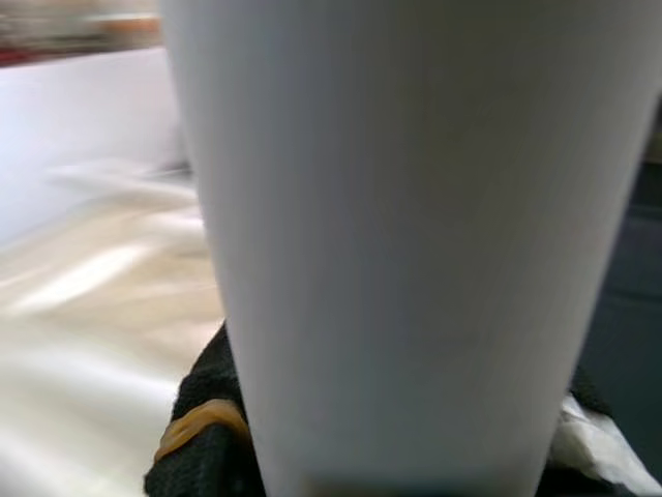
In terms of depth, which comes first from the camera: the surface at (254, 454) or the surface at (529, 175)?

The surface at (529, 175)

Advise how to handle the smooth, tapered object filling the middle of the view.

Grip its sides evenly and keep it upright

The spot @ (402, 237) — depth?

About 4.3 cm

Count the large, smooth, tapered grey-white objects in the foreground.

Just one

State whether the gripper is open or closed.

The gripper's fingers are apart, so it is open.

